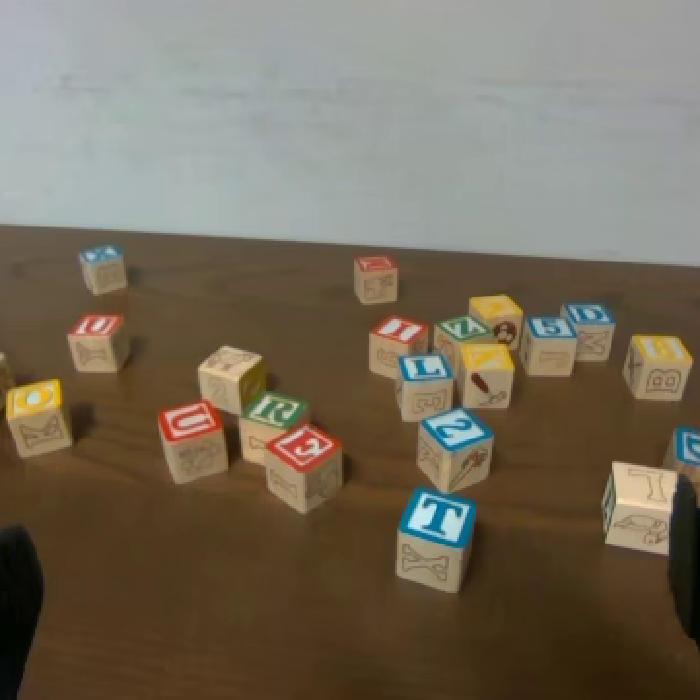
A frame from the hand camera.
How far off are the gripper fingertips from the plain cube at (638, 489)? Roughly 248 mm.
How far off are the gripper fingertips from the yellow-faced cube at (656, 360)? Roughly 359 mm.
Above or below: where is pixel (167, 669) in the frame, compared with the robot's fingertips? Below.
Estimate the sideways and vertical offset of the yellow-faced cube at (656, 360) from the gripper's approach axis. Right 193 mm / down 100 mm.
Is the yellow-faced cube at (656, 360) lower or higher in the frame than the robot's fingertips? Higher.
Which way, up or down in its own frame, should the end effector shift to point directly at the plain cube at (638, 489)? Down.
